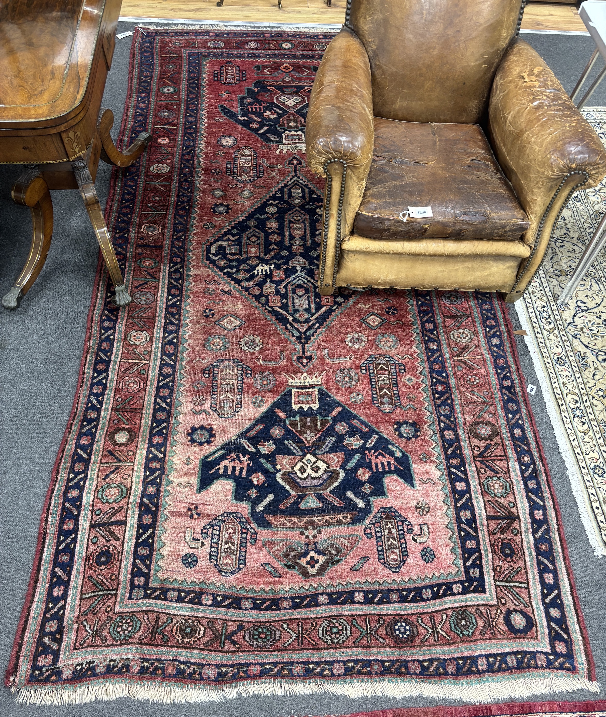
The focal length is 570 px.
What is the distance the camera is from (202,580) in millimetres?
1809

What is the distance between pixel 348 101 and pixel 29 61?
3.80ft

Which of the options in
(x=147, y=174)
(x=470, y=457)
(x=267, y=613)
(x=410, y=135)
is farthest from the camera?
(x=147, y=174)

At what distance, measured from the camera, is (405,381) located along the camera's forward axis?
2271mm

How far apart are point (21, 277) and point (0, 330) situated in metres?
0.24

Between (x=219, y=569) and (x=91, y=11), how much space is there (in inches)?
79.9

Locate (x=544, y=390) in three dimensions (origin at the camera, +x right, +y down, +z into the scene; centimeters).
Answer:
(96, 13, 229)

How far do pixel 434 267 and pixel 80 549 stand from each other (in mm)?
1647

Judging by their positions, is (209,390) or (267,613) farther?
(209,390)

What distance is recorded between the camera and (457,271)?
233 centimetres

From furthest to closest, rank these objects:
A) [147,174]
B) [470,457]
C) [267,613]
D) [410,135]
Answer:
[147,174] > [410,135] > [470,457] > [267,613]

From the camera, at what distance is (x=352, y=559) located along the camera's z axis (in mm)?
1856

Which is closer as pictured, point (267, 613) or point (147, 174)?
point (267, 613)

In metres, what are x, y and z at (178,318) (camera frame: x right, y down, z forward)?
(-0.52, -0.17, 2.41)

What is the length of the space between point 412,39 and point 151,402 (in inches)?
72.8

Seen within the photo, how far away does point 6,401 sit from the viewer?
2150mm

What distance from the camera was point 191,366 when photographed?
227 centimetres

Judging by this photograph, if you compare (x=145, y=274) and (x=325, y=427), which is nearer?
(x=325, y=427)

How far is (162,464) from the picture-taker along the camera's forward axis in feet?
6.65

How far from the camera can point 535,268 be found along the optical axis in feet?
7.75

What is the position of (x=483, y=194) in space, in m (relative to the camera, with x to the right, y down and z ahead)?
(0.70, -0.63, 2.21)

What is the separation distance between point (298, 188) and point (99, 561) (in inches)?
77.1

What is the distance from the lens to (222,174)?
2945mm
